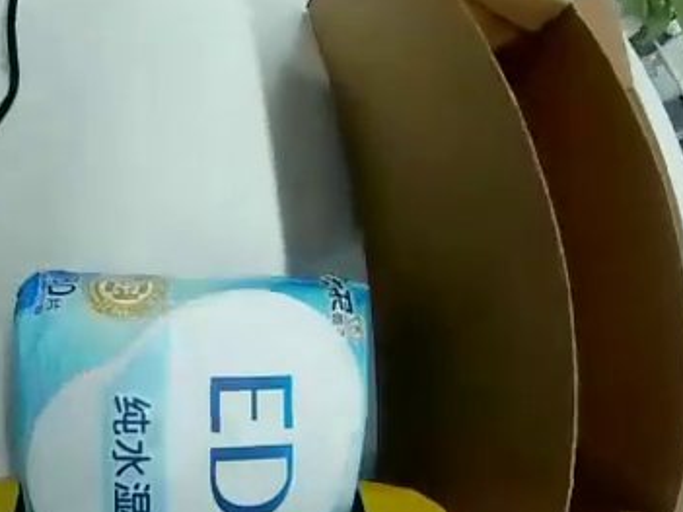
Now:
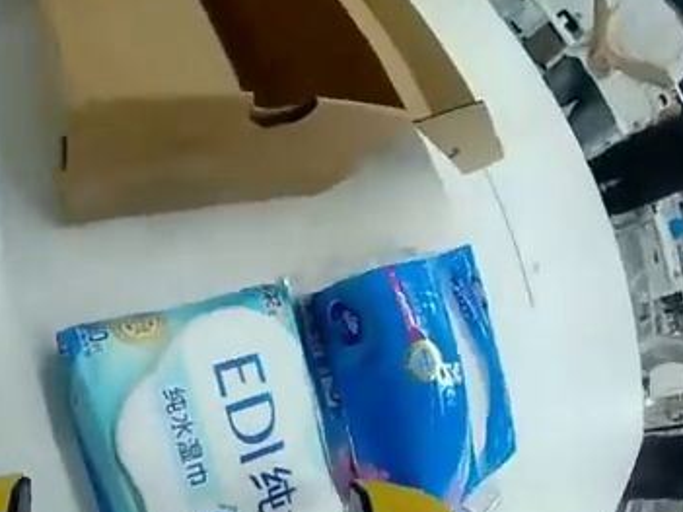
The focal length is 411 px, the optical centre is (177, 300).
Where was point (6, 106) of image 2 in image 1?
hidden
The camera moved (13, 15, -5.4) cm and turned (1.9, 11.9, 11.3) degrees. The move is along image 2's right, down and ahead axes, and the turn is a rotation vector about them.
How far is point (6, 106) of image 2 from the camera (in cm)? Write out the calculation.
Same point in image 1: hidden, so can't triangulate
Estimated depth ≈ 20.0 cm
